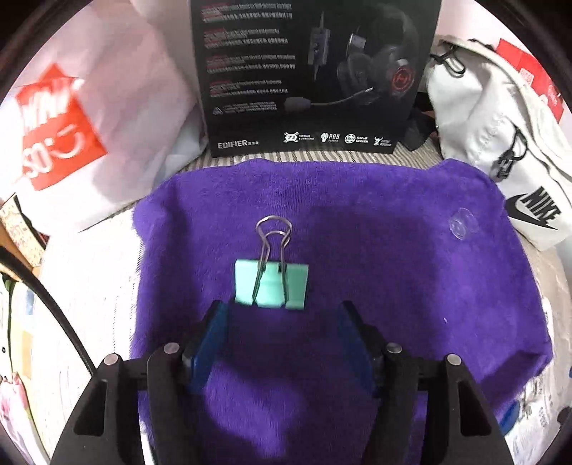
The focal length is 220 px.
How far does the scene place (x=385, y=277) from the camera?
5.52 inches

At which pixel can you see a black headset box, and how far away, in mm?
(315, 75), 139 mm

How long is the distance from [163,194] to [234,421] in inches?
5.87

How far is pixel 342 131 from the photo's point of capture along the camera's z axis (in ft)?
0.632

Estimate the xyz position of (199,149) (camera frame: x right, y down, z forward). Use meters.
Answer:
(-0.082, -0.098, 0.191)

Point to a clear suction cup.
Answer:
(461, 227)

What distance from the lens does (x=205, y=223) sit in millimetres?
144

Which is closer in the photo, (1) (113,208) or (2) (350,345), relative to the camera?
(2) (350,345)

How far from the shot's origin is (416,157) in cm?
23.0

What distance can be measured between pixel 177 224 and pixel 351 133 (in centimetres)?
18.4

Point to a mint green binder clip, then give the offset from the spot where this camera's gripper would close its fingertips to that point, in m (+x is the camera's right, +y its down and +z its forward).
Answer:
[271, 284], offset (-0.006, -0.014, -0.008)

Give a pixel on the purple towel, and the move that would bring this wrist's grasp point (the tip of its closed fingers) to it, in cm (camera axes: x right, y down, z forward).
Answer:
(358, 279), offset (5.1, -1.4, 0.9)

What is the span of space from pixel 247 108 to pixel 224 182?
7.8cm

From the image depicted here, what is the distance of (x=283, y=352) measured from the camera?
0.115 metres

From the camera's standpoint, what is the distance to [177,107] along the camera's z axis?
140 mm

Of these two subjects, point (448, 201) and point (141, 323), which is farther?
point (448, 201)

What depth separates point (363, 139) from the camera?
202 mm

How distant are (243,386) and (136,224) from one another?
0.129 m

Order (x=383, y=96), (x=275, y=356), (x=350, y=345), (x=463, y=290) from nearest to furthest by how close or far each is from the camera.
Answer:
(x=350, y=345)
(x=275, y=356)
(x=463, y=290)
(x=383, y=96)

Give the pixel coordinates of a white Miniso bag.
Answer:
[82, 118]

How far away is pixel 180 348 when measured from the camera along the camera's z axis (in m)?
0.072

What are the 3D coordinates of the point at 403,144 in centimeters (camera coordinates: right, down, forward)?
(16.5, -14.1, 24.1)
